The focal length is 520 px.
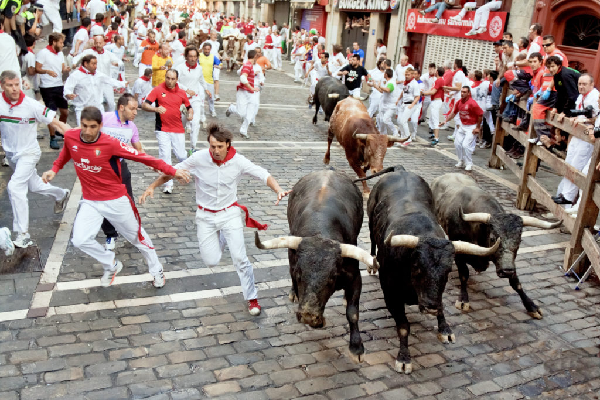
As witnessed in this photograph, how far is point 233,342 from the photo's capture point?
5.40m

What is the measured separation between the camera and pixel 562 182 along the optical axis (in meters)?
9.20

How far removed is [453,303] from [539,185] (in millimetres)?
4181

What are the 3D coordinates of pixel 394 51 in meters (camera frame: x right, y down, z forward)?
(4.27, -6.72, 23.62)

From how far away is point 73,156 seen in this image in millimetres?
5875

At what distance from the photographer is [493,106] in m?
13.7

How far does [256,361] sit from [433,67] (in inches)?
502

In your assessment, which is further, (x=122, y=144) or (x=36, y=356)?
(x=122, y=144)

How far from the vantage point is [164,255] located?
7203 millimetres

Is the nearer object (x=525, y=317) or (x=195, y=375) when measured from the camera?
(x=195, y=375)

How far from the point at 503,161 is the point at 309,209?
805 cm

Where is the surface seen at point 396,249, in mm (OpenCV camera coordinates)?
(974, 503, 5262)

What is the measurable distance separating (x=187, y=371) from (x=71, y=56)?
13520 millimetres

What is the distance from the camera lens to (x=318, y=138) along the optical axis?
14.8 meters

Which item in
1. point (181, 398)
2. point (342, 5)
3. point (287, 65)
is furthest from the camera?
point (287, 65)

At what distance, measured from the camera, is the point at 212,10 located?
6856 centimetres

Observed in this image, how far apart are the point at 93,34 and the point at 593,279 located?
15.6 metres

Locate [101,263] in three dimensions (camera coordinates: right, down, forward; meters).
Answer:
(-2.36, 0.75, 6.18)

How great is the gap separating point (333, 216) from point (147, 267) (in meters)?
2.76

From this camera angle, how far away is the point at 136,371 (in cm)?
486

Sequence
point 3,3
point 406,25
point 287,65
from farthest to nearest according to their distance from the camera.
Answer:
1. point 287,65
2. point 406,25
3. point 3,3

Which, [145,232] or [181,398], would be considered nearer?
[181,398]

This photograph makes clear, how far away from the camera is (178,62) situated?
1346 centimetres
